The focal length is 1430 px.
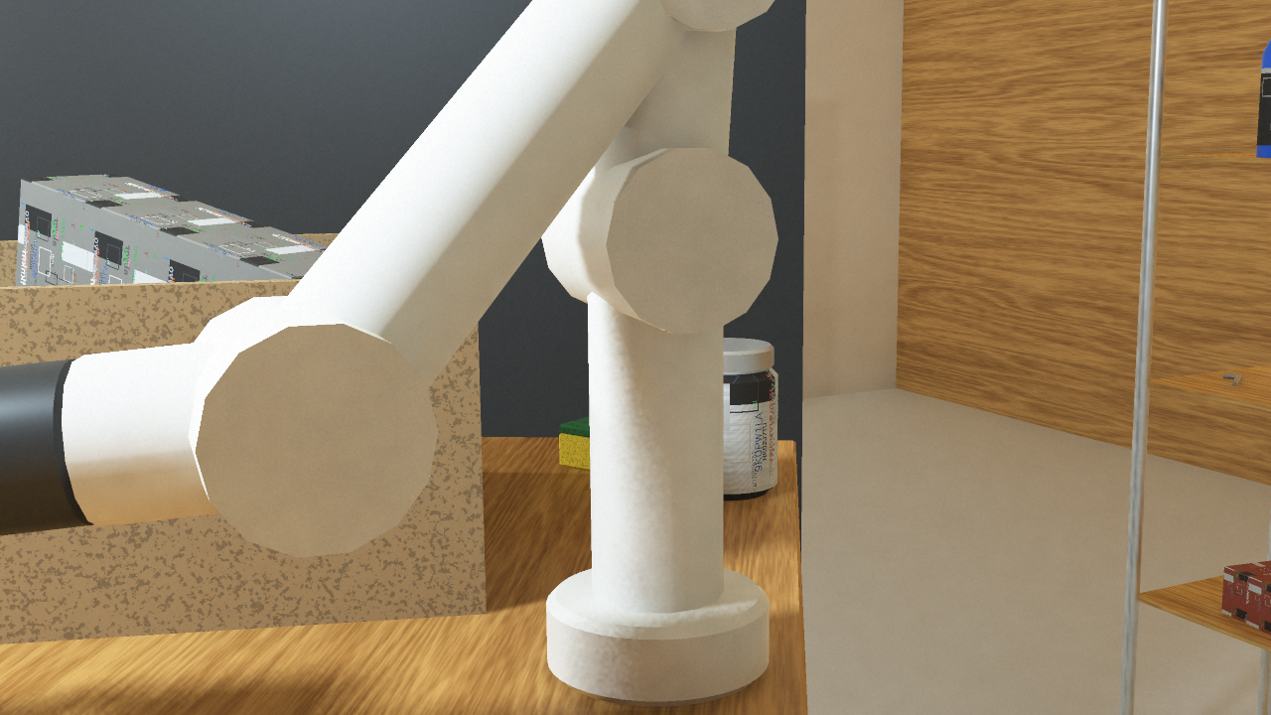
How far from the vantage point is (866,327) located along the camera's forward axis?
5.14 m

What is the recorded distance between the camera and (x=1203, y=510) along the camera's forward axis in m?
3.57

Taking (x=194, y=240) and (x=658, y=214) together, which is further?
(x=194, y=240)

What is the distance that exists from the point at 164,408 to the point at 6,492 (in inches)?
2.26

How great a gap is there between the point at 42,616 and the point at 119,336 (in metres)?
0.14

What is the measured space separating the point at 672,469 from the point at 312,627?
0.22 meters

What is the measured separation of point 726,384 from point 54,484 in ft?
1.67

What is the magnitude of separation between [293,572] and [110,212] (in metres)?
0.22

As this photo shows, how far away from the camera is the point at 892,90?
5048 millimetres

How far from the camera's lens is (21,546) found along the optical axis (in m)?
0.68

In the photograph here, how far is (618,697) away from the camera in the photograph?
59.9 centimetres

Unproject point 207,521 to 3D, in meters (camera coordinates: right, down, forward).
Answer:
(-0.206, 0.079, 0.687)

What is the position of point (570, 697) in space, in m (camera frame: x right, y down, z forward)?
(-0.028, 0.146, 0.611)

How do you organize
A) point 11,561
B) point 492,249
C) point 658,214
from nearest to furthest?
point 492,249 → point 658,214 → point 11,561

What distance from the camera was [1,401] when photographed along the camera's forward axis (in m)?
0.46

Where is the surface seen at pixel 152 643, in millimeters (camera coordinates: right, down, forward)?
(-230, 136, 681)

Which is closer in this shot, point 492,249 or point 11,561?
point 492,249

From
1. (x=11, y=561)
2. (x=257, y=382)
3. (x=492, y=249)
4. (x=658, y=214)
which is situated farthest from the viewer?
(x=11, y=561)

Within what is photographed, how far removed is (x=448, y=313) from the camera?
49.5 cm

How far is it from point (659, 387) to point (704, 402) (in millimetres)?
22

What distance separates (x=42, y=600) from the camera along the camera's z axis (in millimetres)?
681

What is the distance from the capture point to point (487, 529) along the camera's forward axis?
0.86 metres

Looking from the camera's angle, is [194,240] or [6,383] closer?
[6,383]
